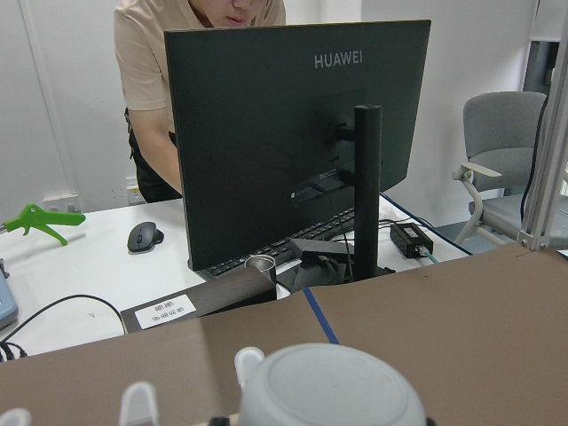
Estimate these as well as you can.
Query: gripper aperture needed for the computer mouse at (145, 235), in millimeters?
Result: 77
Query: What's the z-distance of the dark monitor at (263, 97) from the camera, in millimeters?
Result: 541
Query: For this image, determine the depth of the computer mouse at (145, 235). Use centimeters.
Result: 92.6
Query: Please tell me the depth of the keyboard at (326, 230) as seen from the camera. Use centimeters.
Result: 91.4
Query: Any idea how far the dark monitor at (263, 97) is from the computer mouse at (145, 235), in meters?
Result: 0.522
